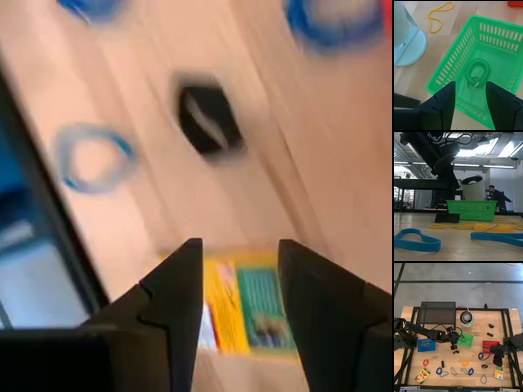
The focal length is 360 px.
[request] How far in front of the tool tip does the black clip at <208, 118> sit along the gripper's pointing direction, ignoring sideways offset? [inches] A rough figure will do. Write numbers in words.
[reply] five inches
[request] Does reaching the black clip at <208, 118> mean moving the hand left or right?
[reply] left
